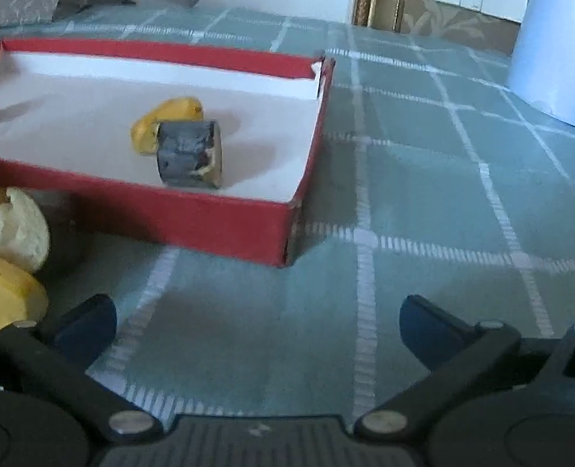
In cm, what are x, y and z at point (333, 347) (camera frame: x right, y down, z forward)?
(1.8, 4.4, 16.1)

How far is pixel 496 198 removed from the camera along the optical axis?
0.257m

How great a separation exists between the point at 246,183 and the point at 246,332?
97 mm

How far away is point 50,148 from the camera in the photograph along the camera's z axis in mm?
239

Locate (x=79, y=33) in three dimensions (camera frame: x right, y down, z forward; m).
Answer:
(-0.251, -0.240, 0.440)

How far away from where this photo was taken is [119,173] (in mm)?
230

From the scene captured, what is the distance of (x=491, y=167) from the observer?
0.289 meters

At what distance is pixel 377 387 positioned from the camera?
0.149 metres

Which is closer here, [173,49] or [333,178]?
[333,178]

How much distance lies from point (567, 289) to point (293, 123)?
0.674 feet

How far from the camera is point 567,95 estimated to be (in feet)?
1.274

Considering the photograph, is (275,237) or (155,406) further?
(275,237)

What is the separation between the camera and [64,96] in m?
0.295

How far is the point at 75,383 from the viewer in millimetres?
67

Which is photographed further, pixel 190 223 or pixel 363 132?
pixel 363 132

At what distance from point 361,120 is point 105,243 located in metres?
0.213

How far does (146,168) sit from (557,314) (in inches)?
9.25
